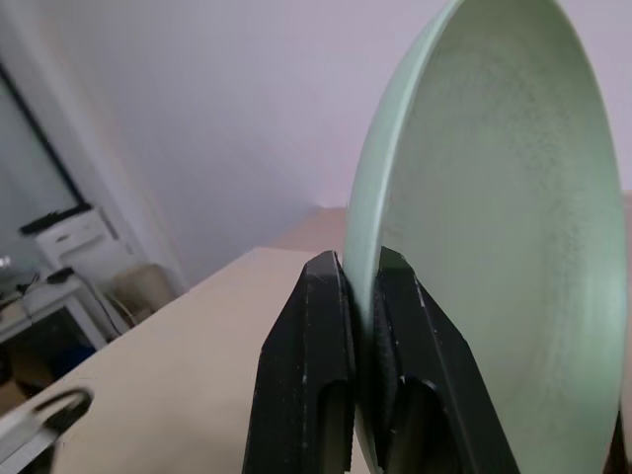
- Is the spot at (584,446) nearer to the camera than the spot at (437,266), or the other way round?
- The spot at (437,266)
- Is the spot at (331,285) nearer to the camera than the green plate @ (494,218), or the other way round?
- The spot at (331,285)
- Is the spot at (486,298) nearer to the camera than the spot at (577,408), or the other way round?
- The spot at (486,298)
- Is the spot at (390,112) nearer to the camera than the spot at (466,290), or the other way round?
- The spot at (390,112)
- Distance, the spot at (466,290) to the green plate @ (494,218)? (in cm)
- 3.2 cm
